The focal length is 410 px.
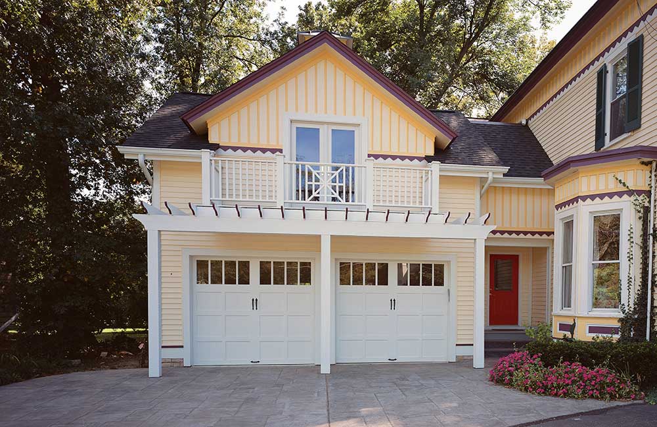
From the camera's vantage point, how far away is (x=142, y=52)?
12.8m

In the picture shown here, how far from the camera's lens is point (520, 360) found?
22.2 feet

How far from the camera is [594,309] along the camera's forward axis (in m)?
7.06

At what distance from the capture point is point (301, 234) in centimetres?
744

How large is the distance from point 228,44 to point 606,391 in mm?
15617

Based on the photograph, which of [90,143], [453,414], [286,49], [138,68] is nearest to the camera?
[453,414]

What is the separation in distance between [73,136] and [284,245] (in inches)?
235

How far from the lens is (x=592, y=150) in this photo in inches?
352

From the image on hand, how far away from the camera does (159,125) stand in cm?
889

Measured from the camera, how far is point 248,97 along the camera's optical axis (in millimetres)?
8469

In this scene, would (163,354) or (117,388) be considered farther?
(163,354)

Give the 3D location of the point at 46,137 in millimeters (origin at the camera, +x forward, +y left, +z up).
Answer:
(9586, 6546, 1772)

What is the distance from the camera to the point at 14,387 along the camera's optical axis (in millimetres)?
6797

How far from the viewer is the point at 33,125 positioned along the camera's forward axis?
30.2 feet

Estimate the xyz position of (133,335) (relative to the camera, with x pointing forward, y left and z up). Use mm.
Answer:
(13148, 6213, -3876)

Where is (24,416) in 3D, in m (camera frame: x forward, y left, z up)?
(5.26, 3.88, -2.59)

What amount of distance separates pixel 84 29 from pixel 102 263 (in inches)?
225

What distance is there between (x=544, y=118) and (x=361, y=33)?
10.8m

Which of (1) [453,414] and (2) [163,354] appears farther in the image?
(2) [163,354]

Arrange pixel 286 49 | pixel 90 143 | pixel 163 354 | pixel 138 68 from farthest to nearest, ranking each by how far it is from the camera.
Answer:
pixel 286 49, pixel 138 68, pixel 90 143, pixel 163 354

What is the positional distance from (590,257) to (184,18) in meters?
14.8

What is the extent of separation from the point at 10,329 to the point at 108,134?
261 inches

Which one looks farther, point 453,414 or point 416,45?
point 416,45
